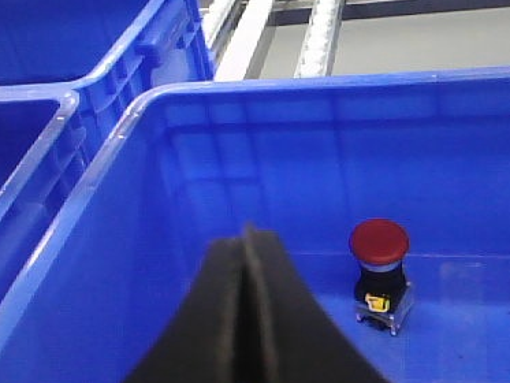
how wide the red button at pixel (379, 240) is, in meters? 0.037 m, roughly.
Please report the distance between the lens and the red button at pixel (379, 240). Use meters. Somewhere near 0.439 m.
